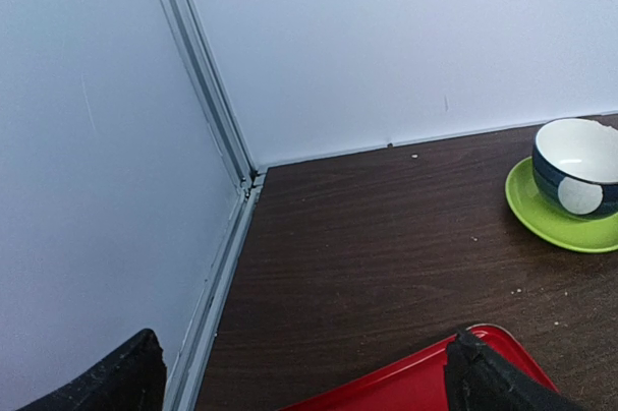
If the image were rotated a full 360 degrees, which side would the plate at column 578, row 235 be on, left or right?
right
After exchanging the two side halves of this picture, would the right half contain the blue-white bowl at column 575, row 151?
no
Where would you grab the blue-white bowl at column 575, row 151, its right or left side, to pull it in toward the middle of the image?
left
